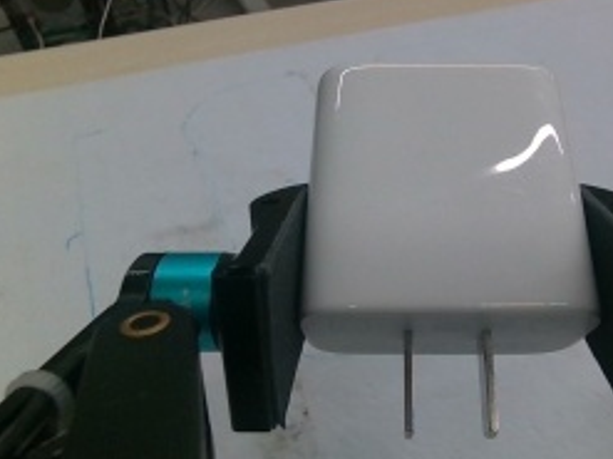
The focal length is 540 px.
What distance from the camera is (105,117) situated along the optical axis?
0.955 ft

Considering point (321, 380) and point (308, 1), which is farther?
point (308, 1)

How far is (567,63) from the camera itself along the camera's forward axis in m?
0.31

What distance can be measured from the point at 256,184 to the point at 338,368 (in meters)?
0.10

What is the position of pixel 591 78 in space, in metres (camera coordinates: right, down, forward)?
(0.169, -0.090, 0.296)

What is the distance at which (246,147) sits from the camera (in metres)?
0.27

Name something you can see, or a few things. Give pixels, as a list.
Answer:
- charger (442, 204)

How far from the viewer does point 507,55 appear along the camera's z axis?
1.033 ft

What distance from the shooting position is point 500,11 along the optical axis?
13.80 inches

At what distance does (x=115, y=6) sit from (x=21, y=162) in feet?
4.26

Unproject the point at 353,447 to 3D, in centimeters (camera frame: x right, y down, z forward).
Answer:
(1.5, 7.0, 17.3)

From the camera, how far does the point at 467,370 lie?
186mm

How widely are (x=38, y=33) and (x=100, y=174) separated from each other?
121.6 cm

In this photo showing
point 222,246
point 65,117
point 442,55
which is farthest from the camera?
point 442,55

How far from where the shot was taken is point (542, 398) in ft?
0.58

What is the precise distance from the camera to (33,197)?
0.842 ft

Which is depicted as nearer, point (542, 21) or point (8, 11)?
point (542, 21)

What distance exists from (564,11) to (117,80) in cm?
29.1
